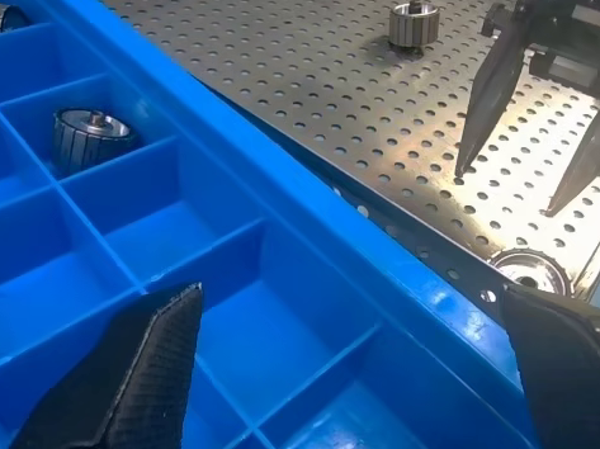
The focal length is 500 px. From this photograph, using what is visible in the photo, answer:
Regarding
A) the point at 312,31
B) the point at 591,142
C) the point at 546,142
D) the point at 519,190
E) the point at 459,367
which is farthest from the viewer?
the point at 312,31

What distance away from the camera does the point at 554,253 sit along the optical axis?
0.770ft

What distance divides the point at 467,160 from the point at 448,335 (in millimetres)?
127

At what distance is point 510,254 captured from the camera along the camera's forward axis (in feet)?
0.745

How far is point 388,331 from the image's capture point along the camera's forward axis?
0.153 meters

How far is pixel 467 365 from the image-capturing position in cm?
13.5

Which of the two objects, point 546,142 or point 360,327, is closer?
point 360,327

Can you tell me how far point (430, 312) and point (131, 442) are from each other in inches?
3.79

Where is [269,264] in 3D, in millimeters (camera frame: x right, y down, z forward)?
(-12, 16, 189)

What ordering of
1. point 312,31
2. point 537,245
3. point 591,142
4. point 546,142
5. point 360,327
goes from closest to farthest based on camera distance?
point 360,327 < point 591,142 < point 537,245 < point 546,142 < point 312,31

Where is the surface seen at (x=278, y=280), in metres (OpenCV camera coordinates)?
(-0.009, 0.022, 0.189)

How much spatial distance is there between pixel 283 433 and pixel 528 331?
0.284 ft

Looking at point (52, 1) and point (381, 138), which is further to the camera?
point (381, 138)

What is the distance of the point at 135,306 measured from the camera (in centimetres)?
8.5

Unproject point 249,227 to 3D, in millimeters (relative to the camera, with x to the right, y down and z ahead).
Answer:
(-18, 1, 175)

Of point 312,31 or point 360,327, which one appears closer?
point 360,327

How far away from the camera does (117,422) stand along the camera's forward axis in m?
0.061

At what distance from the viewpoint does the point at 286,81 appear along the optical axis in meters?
0.322

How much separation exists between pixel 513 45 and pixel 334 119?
0.365 feet

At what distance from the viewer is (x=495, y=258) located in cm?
22.6

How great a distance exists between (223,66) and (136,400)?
0.287 m

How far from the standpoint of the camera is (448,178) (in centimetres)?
27.7

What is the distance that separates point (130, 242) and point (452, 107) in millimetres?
229
